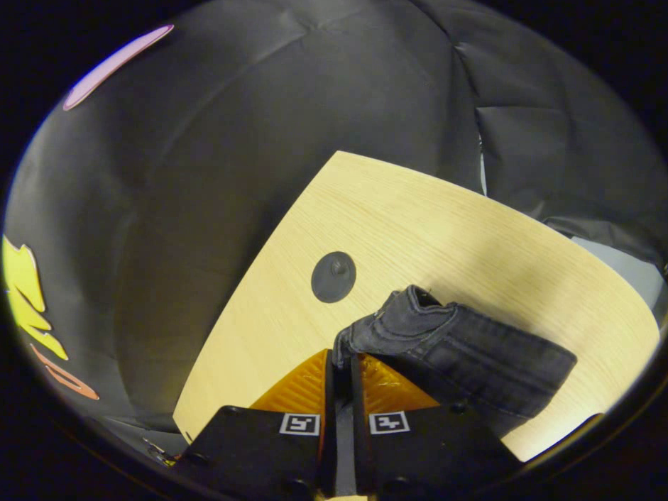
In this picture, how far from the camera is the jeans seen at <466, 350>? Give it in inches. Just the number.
4.2
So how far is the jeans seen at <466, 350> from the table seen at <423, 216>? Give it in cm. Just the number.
13.1
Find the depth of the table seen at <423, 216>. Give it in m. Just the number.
0.187
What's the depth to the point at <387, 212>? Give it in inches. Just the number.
8.4
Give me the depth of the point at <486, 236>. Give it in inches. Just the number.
5.8
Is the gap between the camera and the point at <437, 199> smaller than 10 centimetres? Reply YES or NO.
NO.
